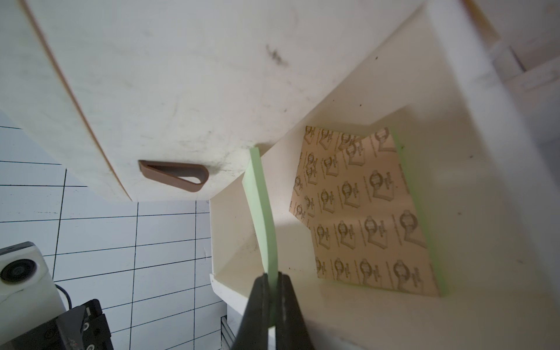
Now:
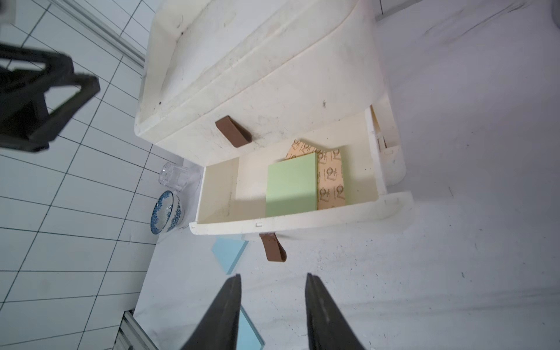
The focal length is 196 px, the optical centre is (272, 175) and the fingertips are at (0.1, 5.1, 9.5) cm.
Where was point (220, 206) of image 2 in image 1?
[242, 241]
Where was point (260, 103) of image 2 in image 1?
[152, 127]
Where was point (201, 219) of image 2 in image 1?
[219, 270]
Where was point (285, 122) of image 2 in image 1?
[235, 132]
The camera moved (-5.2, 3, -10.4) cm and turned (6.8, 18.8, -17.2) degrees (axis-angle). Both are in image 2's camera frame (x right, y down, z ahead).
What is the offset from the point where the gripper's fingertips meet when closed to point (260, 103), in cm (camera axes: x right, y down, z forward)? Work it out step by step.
In image 1: (152, 127)
Lens distortion: small
Without the rotation = (152, 127) rotated by (-6.8, -18.8, 17.2) degrees = (70, 88)
Parallax in x = 70 − 260 = -190 px
Pixels from centre = 70 − 272 = -202 px
Depth = (focal length × move right − pixels from centre × move ahead) ÷ parallax = (196 × (-5.2) − (-202) × (-10.4)) ÷ (-190) = (-1019.2 − 2100.8) ÷ (-190) = -3120 ÷ (-190) = 16.4 cm
Right of the camera ≈ -0.9 cm
Down from the camera ≈ -5.6 cm
From the fingertips = (right, down, depth) − fingertips = (-0.9, -5.6, 16.4) − (0.1, 5.1, 9.5) = (-1.0, -10.7, 6.9) cm
Between the fingers? no
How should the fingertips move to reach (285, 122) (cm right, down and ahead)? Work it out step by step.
In image 1: (235, 132)
Lens distortion: small
Without the rotation = (235, 132) rotated by (-6.8, -18.8, 17.2) degrees = (177, 132)
Parallax in x = 177 − 285 = -108 px
Pixels from centre = 177 − 272 = -95 px
Depth = (focal length × move right − pixels from centre × move ahead) ÷ parallax = (196 × (-5.2) − (-95) × (-10.4)) ÷ (-108) = (-1019.2 − 988) ÷ (-108) = -2007.2 ÷ (-108) = 18.6 cm
Right of the camera ≈ 1.3 cm
Down from the camera ≈ -4.6 cm
From the fingertips = (right, down, depth) − fingertips = (1.3, -4.6, 18.6) − (0.1, 5.1, 9.5) = (1.2, -9.7, 9.1) cm
Between the fingers? no
